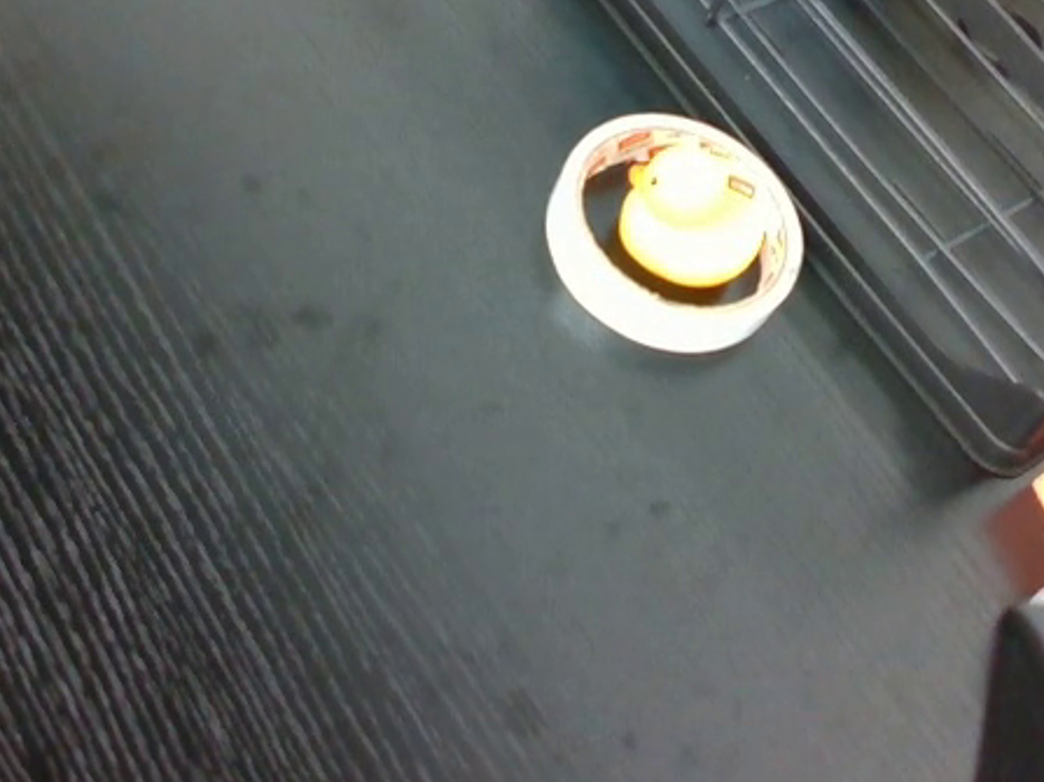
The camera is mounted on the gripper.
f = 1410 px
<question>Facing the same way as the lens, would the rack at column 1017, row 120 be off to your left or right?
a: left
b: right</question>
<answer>b</answer>
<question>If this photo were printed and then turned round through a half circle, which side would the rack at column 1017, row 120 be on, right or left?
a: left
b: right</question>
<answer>a</answer>
